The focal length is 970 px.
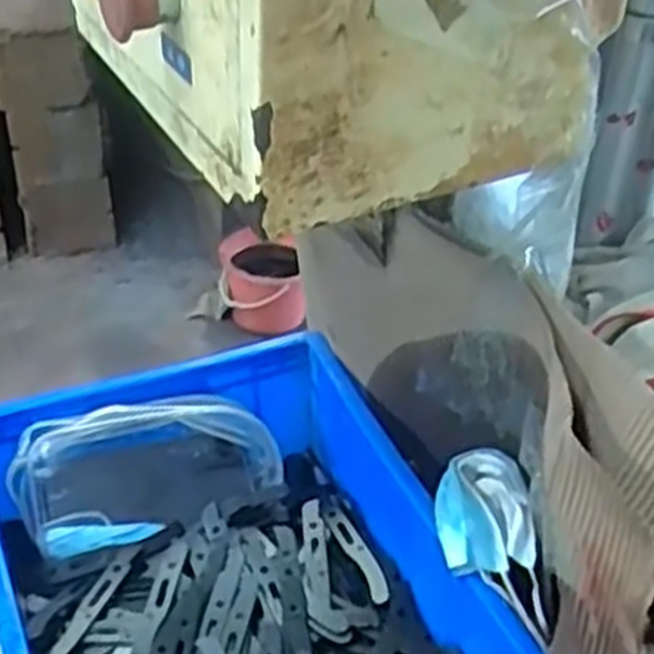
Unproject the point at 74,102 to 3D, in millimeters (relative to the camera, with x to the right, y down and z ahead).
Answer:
(-592, -526, 2237)

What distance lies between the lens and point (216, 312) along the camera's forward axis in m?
2.215

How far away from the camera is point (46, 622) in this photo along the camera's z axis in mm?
685

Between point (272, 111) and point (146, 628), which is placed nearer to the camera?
point (272, 111)

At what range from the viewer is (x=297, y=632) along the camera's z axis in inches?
26.46

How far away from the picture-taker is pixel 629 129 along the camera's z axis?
23.66 inches

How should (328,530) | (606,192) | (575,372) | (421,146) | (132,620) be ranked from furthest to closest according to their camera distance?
(328,530) → (132,620) → (606,192) → (575,372) → (421,146)

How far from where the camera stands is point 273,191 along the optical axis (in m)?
0.443

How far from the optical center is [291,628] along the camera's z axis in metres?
0.675

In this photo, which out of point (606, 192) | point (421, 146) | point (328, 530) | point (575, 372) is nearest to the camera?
point (421, 146)

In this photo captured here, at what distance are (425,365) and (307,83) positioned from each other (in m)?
0.315

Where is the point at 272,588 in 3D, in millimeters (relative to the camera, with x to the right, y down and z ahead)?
(-39, 185, 706)

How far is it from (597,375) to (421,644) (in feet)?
0.832

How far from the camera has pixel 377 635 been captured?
2.249 feet

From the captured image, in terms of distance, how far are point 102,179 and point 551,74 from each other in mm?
1990

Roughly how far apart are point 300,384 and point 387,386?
0.121m

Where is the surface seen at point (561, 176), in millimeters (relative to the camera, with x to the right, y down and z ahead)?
(129, -83, 535)

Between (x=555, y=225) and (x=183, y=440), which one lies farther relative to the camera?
(x=183, y=440)

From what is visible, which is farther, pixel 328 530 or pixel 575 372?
pixel 328 530

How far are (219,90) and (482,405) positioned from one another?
12.16 inches

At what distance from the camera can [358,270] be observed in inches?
29.37

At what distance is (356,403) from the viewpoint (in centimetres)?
81.8

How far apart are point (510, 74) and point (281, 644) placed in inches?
15.88
